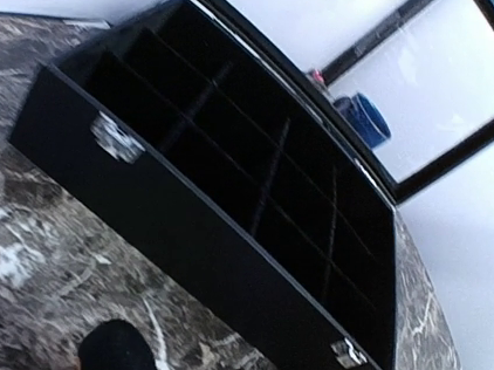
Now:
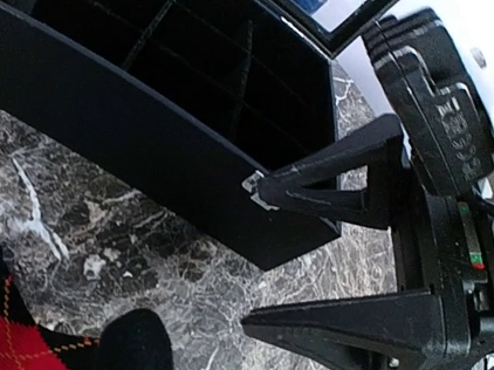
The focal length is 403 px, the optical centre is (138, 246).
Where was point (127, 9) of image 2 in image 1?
[238, 150]
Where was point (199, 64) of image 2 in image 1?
[290, 210]
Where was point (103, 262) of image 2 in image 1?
out of view
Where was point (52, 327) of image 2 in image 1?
out of view
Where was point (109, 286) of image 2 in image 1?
out of view
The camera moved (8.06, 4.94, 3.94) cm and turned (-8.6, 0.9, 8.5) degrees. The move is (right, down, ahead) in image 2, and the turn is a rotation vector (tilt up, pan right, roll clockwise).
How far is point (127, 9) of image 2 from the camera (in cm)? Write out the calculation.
In image 1: (238, 150)
Lens distortion: too large to triangulate
Depth ≈ 30.9 cm
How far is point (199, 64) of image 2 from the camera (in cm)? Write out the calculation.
In image 1: (290, 210)
Lens distortion: too large to triangulate
Depth ≈ 33.8 cm
